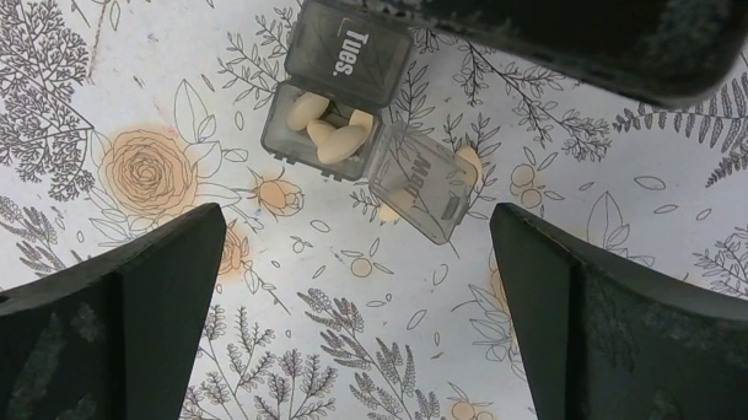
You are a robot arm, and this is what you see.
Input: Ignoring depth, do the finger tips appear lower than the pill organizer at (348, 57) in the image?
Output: Yes.
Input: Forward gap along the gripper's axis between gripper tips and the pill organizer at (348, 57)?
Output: 2 inches.
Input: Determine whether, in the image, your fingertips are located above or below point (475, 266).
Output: Above.
